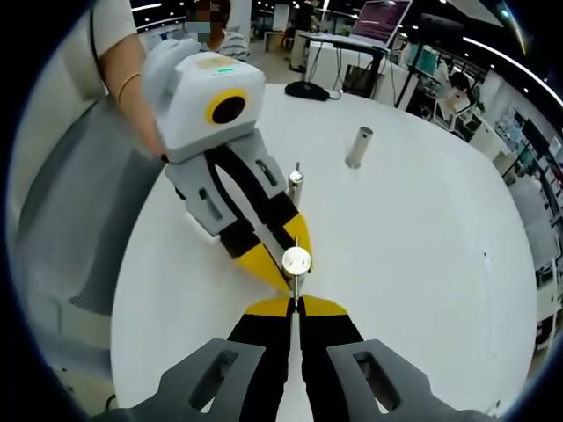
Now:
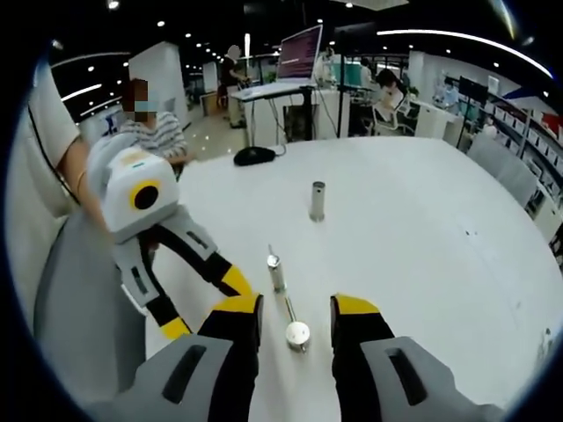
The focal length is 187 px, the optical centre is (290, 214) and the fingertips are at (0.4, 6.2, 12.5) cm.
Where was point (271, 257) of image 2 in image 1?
[296, 172]
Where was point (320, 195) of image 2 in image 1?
[364, 140]
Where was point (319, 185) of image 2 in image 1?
[367, 131]
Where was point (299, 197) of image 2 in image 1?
[341, 140]
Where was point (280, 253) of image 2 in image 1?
[305, 173]
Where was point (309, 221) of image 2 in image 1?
[343, 163]
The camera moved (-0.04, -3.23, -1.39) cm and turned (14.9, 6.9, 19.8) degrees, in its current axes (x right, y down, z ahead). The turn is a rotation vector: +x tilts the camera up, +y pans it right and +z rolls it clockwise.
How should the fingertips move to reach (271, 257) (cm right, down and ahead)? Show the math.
In image 1: (296, 172)
Lens distortion: small
Corrected for the turn = (296, 172) rotated by (-14.9, -6.9, -19.8) degrees = (268, 225)
Disparity in y = 225 - 257 = -32 px
Pixels from centre = 225 - 214 = 11 px
Depth = (focal length · move down - pixels from centre · move ahead) / disparity = (187 · (-3.23) - 11 · (-1.39)) / (-32) = (-604.01 - (-15.29)) / (-32) = -588.72 / (-32) = 18.4 cm
Right of the camera = (x - centre x) · depth / focal length = (271 - 290) · 18.4 / 187 = -1.9 cm
Down from the camera = (y - centre y) · depth / focal length = (257 - 214) · 18.4 / 187 = 4.2 cm
From the fingertips = (right, down, depth) - fingertips = (-1.9, 4.2, 18.4) - (0.4, 6.2, 12.5) = (-2.3, -2.0, 5.9) cm
Between the fingers? no
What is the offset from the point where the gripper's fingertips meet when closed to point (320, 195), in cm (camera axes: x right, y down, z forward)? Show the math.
In image 1: (364, 140)
Lens distortion: too large to triangulate
Depth by eye ≈ 27.0 cm
Right of the camera = (x - centre x) · depth / focal length = (320 - 290) · 27.0 / 187 = 4.3 cm
Down from the camera = (y - centre y) · depth / focal length = (195 - 214) · 27.0 / 187 = -2.7 cm
From the fingertips = (right, down, depth) - fingertips = (4.3, -2.7, 27.0) - (0.4, 6.2, 12.5) = (3.9, -8.9, 14.5) cm
Between the fingers? no
